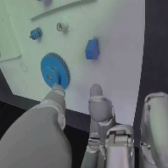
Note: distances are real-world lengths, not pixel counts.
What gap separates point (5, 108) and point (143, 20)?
48.67 inches

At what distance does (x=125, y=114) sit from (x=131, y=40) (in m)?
0.106

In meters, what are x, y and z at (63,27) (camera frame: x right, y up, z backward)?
(-0.027, 0.062, -0.151)

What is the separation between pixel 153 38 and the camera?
0.123m

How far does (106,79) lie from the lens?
18.0 cm

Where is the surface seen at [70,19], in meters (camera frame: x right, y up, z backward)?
(-0.017, 0.072, -0.154)

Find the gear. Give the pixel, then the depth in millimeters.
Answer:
(53, 69), 191 millimeters

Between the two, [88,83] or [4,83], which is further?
[4,83]

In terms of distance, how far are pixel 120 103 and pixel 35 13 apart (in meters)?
0.181

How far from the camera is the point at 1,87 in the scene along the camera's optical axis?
1.313 ft

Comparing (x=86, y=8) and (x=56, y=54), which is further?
(x=56, y=54)

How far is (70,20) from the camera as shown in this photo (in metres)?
0.155

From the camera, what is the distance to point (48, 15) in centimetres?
16.5

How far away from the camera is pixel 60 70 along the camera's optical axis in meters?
0.193

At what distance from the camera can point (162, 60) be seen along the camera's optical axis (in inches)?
5.11

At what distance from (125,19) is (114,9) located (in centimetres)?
1.5

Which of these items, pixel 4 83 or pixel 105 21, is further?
pixel 4 83

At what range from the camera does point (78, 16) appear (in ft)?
0.485
